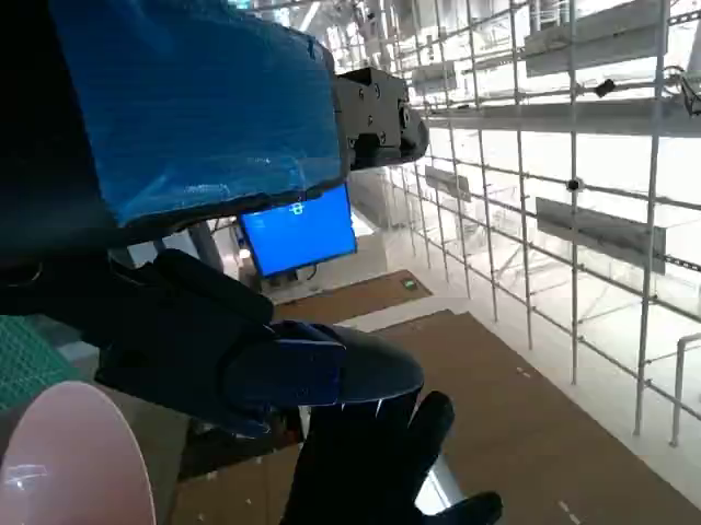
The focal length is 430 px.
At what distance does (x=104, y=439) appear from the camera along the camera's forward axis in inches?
12.34

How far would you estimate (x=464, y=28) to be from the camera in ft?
11.251

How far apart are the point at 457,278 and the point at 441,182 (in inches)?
40.09

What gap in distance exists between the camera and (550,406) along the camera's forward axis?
256.1 cm

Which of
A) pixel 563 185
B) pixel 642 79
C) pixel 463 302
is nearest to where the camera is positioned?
pixel 642 79

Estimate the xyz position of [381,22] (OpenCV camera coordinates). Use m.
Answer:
(0.337, -2.521, 4.418)

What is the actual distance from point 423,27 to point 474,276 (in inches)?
95.69

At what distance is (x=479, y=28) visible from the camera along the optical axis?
3.322 metres

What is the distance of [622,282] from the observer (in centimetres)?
266.9

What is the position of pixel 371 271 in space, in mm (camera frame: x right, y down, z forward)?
(253, 71, 4796)

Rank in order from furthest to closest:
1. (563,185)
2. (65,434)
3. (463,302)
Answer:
(463,302) > (563,185) > (65,434)

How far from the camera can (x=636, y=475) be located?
2.092m

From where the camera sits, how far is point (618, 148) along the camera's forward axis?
2.446 metres

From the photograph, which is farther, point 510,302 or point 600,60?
point 510,302

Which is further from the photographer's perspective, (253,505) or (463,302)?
(463,302)

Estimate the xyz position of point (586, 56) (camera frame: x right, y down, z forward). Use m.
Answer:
(1.340, -1.183, 2.401)

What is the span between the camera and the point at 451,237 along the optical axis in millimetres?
4603

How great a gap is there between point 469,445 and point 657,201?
1671mm

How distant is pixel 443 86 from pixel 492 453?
124.18 inches

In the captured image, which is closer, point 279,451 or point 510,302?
point 279,451

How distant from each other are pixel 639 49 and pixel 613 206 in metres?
0.878

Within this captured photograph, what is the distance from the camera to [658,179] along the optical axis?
2241 millimetres

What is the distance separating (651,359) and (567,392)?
51.4 centimetres
